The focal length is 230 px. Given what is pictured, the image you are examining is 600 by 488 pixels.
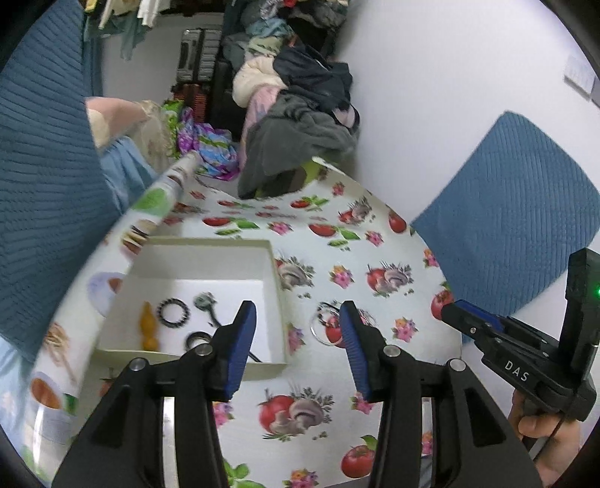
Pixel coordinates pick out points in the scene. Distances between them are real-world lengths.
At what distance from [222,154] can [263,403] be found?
1.221m

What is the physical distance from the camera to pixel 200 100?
1221mm

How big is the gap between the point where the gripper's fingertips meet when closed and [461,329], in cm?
13.9

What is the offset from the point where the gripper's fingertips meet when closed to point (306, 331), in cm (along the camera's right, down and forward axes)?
(1.4, 10.5, 23.9)

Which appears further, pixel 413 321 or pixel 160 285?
pixel 413 321

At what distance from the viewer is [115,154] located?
0.367 m

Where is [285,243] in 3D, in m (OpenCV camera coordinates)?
(-0.025, -0.011, 0.480)

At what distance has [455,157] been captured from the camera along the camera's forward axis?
0.478 meters

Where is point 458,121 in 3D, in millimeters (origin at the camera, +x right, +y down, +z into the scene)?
(444, -351, 448)

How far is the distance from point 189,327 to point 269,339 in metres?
0.127

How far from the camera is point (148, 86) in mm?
1371

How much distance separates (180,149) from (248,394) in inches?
52.78

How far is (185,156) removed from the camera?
0.603 meters

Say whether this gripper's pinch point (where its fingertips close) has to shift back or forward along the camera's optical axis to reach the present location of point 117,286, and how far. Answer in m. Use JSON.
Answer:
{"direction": "forward", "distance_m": 0.079}

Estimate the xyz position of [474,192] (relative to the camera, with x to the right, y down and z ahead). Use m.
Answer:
(0.401, -0.126, 0.397)

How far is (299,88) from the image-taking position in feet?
2.610

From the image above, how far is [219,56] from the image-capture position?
102.5 centimetres

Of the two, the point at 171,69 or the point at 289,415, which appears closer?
the point at 289,415

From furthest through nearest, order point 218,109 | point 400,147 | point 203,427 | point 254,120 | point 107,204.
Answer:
point 218,109 → point 254,120 → point 400,147 → point 107,204 → point 203,427

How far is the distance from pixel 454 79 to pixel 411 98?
0.656 ft

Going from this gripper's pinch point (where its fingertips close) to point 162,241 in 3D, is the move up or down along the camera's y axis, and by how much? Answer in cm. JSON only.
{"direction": "up", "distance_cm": 4.5}

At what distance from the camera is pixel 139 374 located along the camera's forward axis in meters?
0.057

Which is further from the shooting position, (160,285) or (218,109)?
(218,109)

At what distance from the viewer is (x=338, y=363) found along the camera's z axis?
34.8 cm

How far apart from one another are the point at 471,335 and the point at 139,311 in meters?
0.425

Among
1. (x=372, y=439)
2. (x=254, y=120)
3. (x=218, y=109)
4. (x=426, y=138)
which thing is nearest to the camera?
(x=372, y=439)

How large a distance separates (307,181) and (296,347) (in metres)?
0.621
